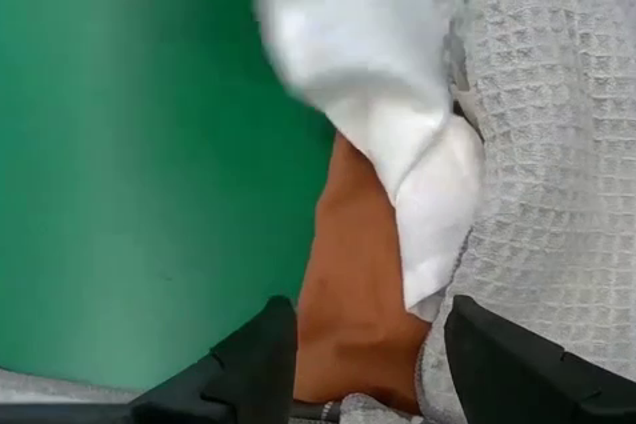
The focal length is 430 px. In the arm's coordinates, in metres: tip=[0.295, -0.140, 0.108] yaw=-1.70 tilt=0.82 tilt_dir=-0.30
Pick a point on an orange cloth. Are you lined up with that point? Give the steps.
Orange cloth: pixel (358, 300)
Going straight down, the gripper lands at: (325, 367)
Gap right in the image ≈ 0.013 m
Gap up in the image ≈ 0.028 m
Image right, in the arm's axes = (cos(yaw), sin(yaw)) = (cos(-1.70), sin(-1.70)) = (-0.129, -0.992)
Image up, in the arm's axes = (-sin(yaw), cos(yaw)) = (0.992, -0.129)
Move = gap right × image right + gap up × image up = 0.013 × (-0.129, -0.992) + 0.028 × (0.992, -0.129) = (0.026, -0.017) m
New position = tip + move = (0.295, -0.140) + (0.026, -0.017) = (0.321, -0.157) m
Length of the move = √(0.026² + (-0.017)²) = 0.031 m
Lined up (within 0.02 m)? 0.031 ≥ 0.02, so no
